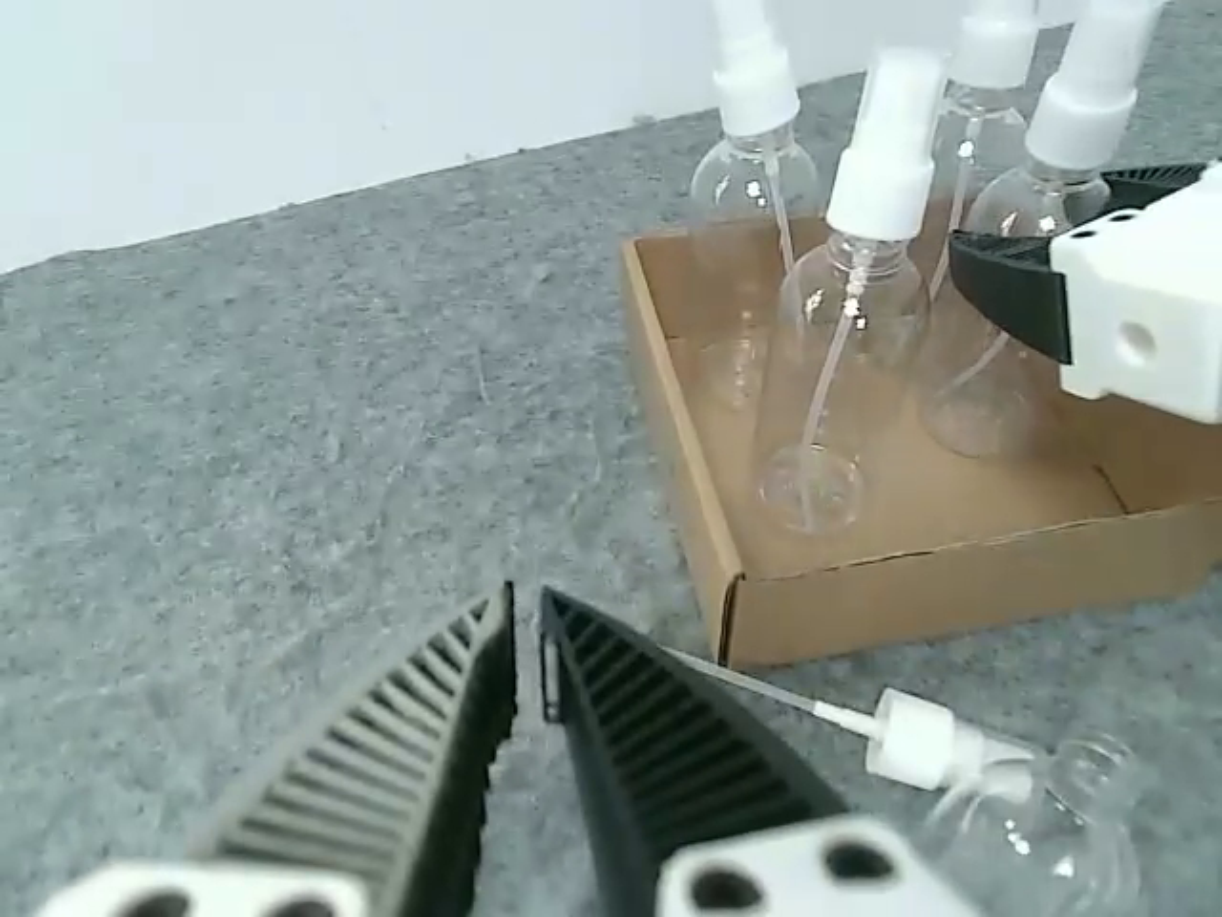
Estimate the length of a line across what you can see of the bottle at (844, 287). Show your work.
Real size ≈ 3.4 cm
Edges: (790, 275), (927, 306)
Size in the image = √((927 - 790)² + (306 - 275)²) = 140 px
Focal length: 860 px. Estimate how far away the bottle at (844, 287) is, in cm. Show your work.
Depth = focal length · real size / size in the image = 860 · 3.4 / 140 = 20.9 cm
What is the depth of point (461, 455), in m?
0.281
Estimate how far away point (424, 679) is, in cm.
10.3
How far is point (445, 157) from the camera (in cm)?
40.3
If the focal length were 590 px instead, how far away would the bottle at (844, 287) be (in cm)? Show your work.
Depth = focal length · real size / size in the image = 590 · 3.4 / 140 = 14.3 cm
